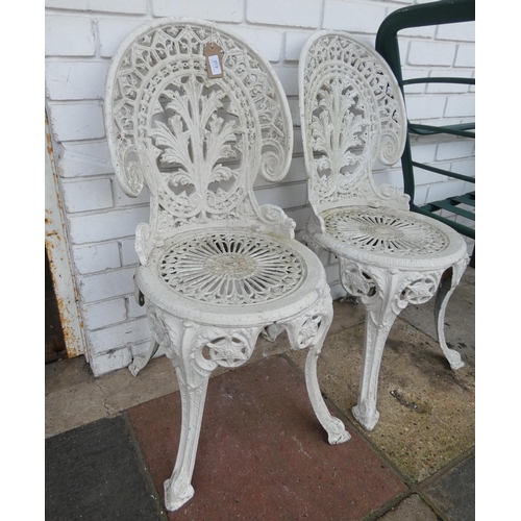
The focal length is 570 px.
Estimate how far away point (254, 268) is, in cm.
99.1
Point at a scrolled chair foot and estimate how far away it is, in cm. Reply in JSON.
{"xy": [176, 495], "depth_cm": 96.3}
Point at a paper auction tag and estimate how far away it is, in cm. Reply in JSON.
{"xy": [214, 60], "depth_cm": 104.0}
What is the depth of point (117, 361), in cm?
125.5
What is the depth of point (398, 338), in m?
1.41
